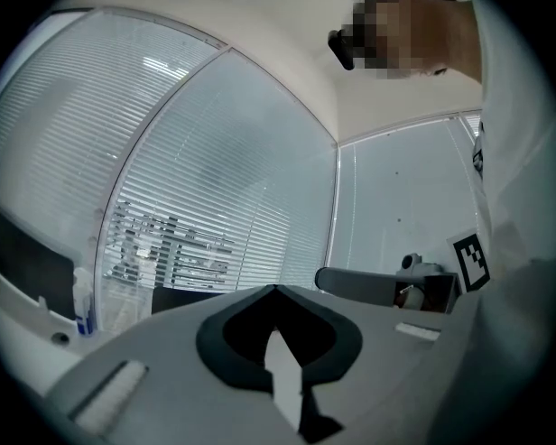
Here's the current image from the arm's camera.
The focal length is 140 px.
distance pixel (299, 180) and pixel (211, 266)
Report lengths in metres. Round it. 0.62
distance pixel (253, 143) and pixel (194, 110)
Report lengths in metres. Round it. 0.29
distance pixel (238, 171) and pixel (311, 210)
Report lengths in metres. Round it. 0.49
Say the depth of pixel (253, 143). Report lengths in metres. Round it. 0.57
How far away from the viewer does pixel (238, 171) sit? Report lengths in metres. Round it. 0.54
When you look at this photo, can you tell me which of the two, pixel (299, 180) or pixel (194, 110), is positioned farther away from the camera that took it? pixel (299, 180)
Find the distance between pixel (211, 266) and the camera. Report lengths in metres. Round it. 0.47
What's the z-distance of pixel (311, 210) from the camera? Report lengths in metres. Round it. 0.82
